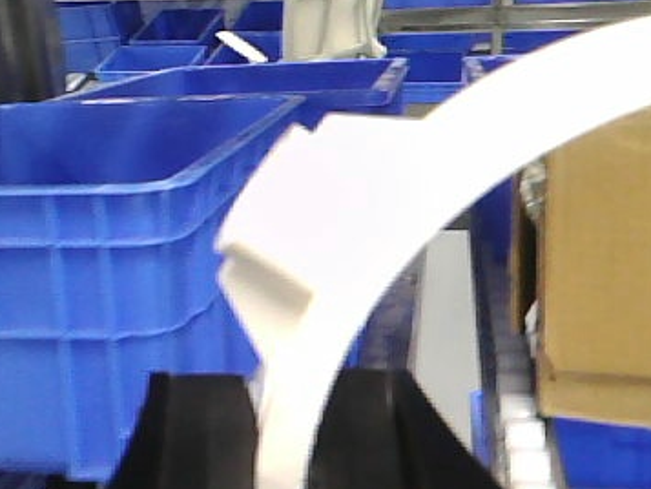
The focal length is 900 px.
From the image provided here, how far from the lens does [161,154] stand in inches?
33.19

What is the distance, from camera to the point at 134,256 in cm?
41.9

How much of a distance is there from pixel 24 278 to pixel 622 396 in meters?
0.330

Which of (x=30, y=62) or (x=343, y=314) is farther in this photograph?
(x=30, y=62)

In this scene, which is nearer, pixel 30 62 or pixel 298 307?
pixel 298 307

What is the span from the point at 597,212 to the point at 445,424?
40.5cm

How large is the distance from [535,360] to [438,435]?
48.9 cm

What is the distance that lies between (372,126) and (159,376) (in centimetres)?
4.2

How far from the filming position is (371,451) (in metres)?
0.100

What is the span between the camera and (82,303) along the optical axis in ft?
1.407

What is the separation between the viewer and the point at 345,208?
108 mm

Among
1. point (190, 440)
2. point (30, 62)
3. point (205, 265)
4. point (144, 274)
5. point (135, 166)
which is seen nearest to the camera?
point (190, 440)

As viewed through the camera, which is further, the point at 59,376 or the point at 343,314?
the point at 59,376

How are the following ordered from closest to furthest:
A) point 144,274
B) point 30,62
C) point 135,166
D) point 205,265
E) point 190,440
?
1. point 190,440
2. point 144,274
3. point 205,265
4. point 135,166
5. point 30,62

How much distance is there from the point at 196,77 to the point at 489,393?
791 millimetres

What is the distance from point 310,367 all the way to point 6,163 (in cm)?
82.5

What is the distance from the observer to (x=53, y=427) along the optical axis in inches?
17.93

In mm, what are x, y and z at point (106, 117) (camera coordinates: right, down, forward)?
(-207, -120, 843)

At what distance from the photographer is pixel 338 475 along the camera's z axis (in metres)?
0.096

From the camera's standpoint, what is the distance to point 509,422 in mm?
548

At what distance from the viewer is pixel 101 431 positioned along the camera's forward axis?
454 millimetres

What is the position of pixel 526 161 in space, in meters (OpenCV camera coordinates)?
(0.024, -0.010, 0.108)

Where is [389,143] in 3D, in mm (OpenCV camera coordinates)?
(8, -13, 112)
